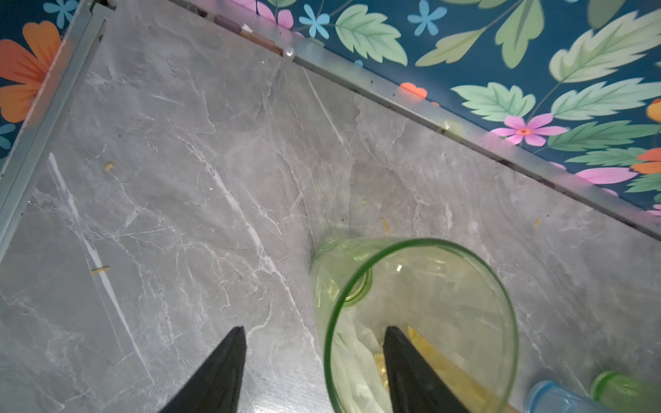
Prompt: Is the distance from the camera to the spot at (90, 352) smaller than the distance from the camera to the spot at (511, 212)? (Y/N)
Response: Y

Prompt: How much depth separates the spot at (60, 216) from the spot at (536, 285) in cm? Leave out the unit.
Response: 6.5

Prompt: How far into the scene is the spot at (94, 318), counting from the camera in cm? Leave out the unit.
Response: 19.9

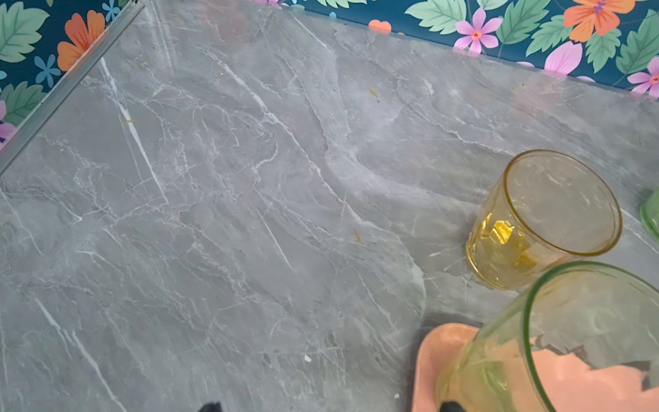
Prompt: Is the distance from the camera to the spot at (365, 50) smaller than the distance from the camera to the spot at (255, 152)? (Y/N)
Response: N

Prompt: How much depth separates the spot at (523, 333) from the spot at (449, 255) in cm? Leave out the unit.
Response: 18.1

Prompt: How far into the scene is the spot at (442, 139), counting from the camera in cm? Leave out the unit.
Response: 39.7

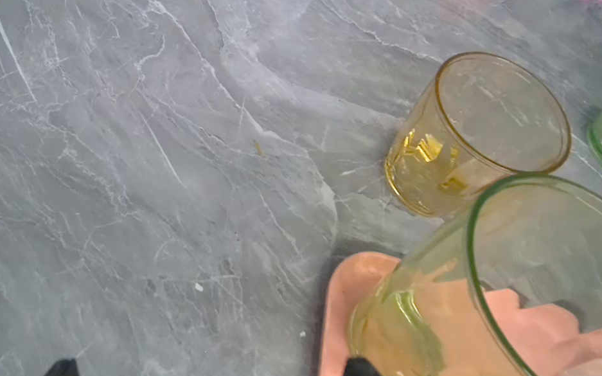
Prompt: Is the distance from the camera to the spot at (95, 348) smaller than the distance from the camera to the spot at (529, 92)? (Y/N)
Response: Y

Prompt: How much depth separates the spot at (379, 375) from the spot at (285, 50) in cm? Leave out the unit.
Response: 28.5

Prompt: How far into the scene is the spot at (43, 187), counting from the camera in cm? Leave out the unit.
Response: 26.7

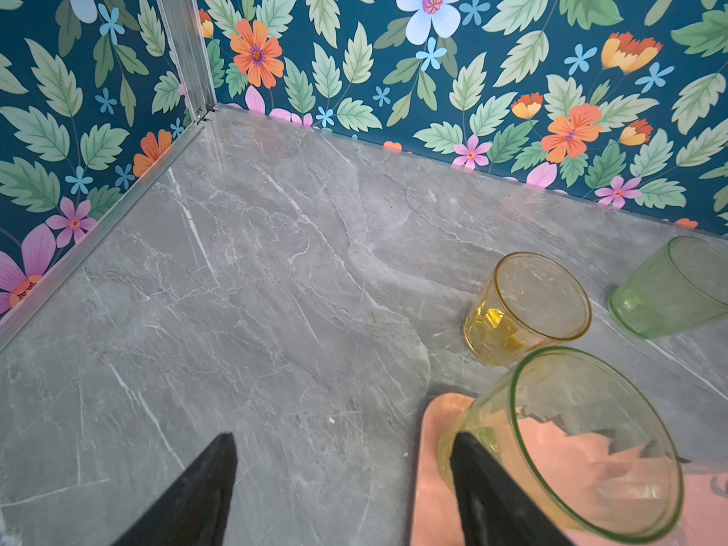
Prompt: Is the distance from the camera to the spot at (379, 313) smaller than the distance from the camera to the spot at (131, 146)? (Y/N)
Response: Y

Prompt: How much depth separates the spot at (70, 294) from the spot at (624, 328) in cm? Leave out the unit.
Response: 9.1

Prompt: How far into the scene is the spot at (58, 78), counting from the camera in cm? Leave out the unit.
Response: 32.1

